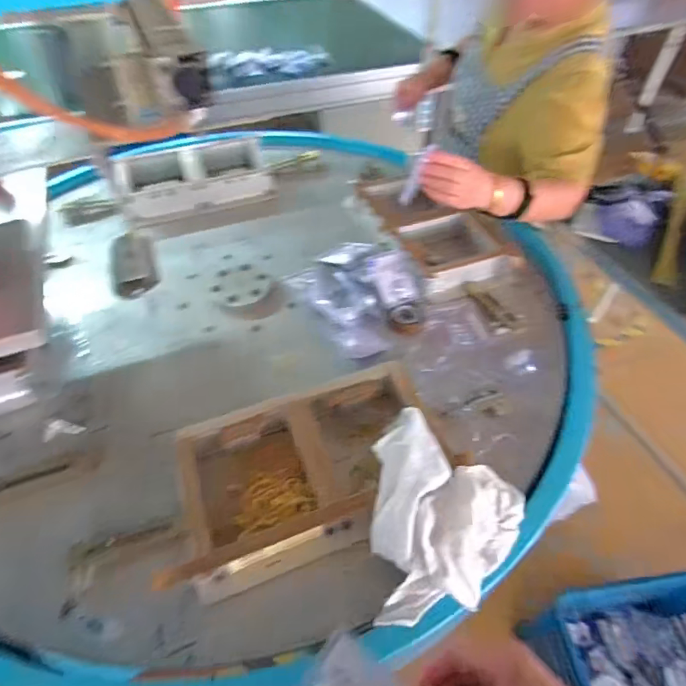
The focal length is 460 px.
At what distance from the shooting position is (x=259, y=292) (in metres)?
0.857

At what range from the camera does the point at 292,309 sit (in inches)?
33.16

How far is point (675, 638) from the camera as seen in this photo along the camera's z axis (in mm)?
1188

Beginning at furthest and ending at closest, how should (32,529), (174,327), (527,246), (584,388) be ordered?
1. (527,246)
2. (174,327)
3. (584,388)
4. (32,529)

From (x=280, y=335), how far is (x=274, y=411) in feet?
0.727

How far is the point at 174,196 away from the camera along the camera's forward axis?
40.68 inches

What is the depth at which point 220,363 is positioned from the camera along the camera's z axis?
774 millimetres

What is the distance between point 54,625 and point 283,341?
492mm

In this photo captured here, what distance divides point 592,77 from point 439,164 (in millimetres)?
378

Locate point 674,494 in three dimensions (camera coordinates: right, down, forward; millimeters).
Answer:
(1130, 516, 1566)

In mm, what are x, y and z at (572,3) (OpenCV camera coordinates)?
(393, -582, 786)

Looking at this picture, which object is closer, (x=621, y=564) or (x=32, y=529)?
(x=32, y=529)

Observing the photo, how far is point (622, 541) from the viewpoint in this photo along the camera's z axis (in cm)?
173.0

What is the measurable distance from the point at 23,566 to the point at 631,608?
1.411 m

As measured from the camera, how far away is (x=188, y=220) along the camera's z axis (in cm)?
102.3

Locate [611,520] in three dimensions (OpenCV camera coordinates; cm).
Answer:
(103.1, 68.1, 176.1)

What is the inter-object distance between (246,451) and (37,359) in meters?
0.391

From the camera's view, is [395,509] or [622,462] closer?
[395,509]

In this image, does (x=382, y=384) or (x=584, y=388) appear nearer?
(x=382, y=384)

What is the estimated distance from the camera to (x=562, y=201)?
95.7cm

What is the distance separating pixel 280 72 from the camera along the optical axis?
2.025 meters

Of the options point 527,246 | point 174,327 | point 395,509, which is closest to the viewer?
point 395,509

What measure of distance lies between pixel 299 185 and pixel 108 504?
84.5cm
